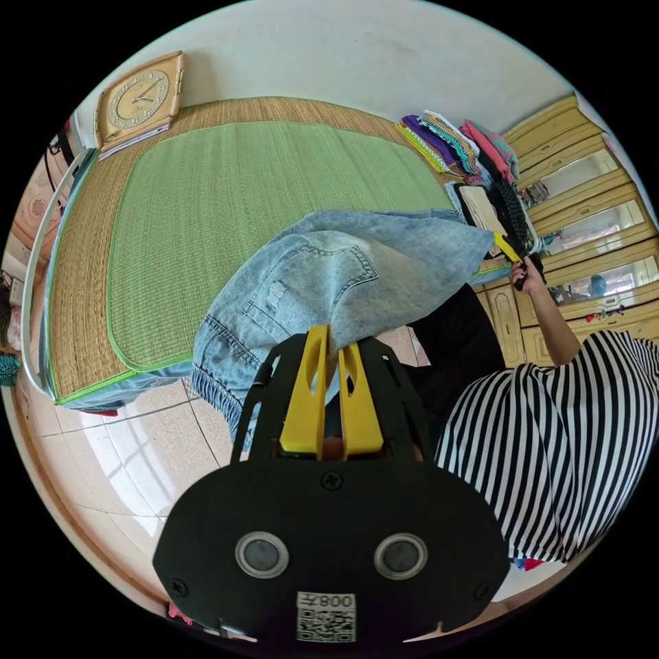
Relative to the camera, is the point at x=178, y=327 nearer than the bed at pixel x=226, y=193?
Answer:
yes
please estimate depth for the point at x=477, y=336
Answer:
around 47.2 centimetres
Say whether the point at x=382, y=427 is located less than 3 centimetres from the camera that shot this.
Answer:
no
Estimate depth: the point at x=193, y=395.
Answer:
around 76.4 centimetres
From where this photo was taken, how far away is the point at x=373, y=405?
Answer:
around 7.7 centimetres
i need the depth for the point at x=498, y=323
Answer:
around 139.6 centimetres
